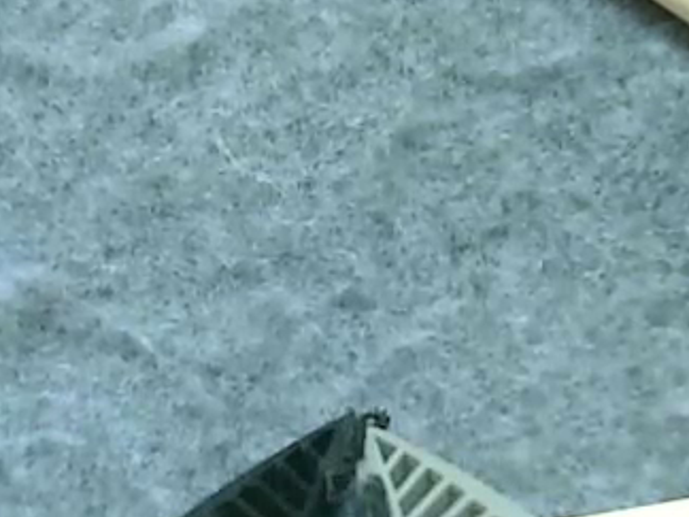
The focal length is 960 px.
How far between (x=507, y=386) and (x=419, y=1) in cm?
5.6

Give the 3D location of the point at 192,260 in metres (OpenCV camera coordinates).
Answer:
(-0.022, 0.000, 0.139)

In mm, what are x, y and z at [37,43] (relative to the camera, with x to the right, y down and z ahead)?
(-46, -32, 147)

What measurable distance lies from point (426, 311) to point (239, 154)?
0.036 meters

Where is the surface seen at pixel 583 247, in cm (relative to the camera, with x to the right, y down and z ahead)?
(3.3, -0.1, 13.1)

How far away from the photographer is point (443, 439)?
13.0cm

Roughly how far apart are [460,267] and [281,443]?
0.035 m

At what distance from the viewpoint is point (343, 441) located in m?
0.122

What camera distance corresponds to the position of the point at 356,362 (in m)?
0.134

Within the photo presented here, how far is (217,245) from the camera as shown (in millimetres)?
139

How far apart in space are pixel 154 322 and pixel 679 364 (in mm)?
74

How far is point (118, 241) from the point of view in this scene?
0.463 ft

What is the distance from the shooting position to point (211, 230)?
0.457ft

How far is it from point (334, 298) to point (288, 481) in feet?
0.101

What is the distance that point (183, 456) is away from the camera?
0.135 m

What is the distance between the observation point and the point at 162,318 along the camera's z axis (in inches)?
5.46

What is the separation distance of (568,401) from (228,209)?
5.5cm

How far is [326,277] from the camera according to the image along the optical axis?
13.6 centimetres
